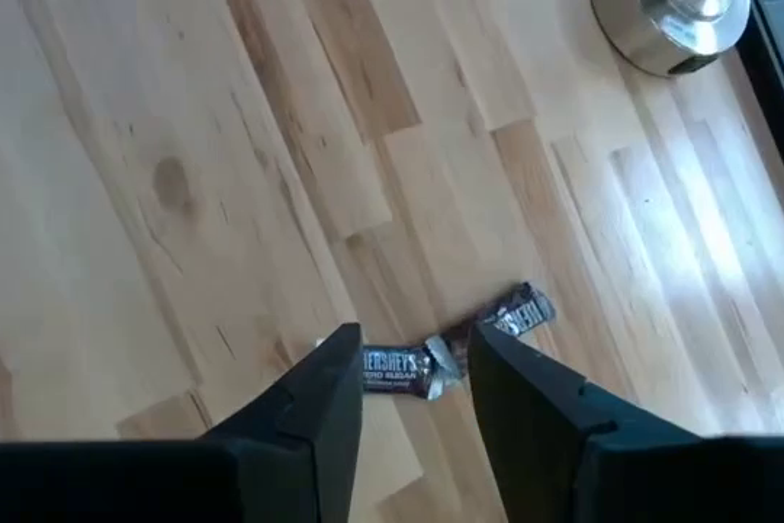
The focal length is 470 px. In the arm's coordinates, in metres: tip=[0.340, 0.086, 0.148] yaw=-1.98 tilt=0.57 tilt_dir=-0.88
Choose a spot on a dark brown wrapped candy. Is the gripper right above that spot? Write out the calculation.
Dark brown wrapped candy: pixel (395, 368)
Where the gripper would land: (318, 336)
Gap right in the image ≈ 0.042 m
Gap up in the image ≈ -0.018 m
Image right, in the arm's axes = (cos(yaw), sin(yaw)) = (cos(-1.98), sin(-1.98)) = (-0.398, -0.917)
Image up, in the arm's axes = (-sin(yaw), cos(yaw)) = (0.917, -0.398)
Move = gap right * image right + gap up * image up = 0.042 * (-0.398, -0.917) + (-0.018) * (0.917, -0.398) = (-0.033, -0.031) m
Goal = tip + move = (0.340, 0.086) + (-0.033, -0.031) = (0.307, 0.055) m
Distance to move = sqrt((-0.033)^2 + (-0.031)^2) = 0.045 m
Lined up (within 0.02 m)? 0.045 >= 0.02, so no
